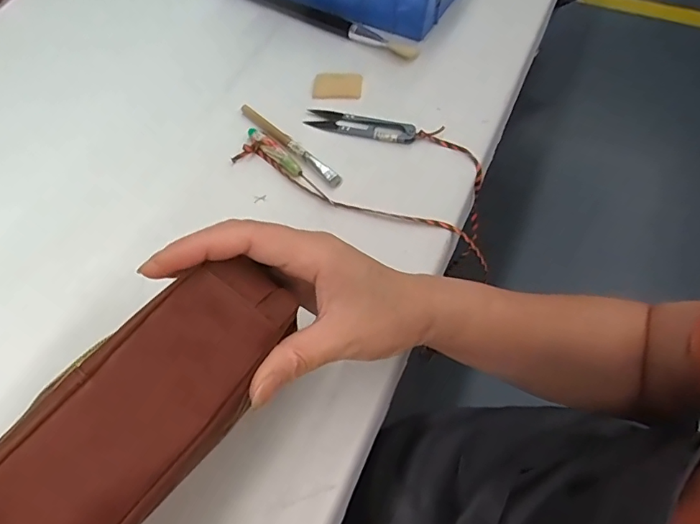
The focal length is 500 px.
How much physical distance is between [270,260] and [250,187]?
0.20 meters

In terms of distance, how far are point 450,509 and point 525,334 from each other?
0.26 meters

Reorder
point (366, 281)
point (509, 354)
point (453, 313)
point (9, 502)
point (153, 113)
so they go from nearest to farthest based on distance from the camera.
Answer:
1. point (9, 502)
2. point (366, 281)
3. point (453, 313)
4. point (509, 354)
5. point (153, 113)

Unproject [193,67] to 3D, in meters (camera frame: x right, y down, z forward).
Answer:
(-0.190, -0.236, 0.587)

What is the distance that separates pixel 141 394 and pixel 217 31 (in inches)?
19.46

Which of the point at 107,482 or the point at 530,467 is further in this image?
the point at 530,467

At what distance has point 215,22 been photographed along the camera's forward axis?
579 mm

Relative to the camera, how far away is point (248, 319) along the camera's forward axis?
0.24 metres

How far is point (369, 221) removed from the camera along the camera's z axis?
15.96 inches

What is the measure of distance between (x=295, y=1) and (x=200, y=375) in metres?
0.47

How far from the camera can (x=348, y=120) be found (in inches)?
17.99

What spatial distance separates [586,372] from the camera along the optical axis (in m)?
0.33

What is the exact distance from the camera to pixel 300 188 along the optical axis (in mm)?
418

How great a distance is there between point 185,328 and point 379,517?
1.336 ft

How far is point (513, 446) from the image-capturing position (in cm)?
46.3

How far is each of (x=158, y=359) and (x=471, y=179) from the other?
1.034ft

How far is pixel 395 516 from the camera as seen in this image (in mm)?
538

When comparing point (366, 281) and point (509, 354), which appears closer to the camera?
point (366, 281)

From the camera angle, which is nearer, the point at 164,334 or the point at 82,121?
the point at 164,334

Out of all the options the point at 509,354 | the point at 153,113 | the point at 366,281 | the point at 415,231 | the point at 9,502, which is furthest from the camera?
the point at 153,113

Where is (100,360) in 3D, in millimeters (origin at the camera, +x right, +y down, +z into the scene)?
(-112, 44, 223)

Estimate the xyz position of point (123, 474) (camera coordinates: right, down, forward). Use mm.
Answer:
(-94, 88, 208)

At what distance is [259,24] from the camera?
1.835 ft
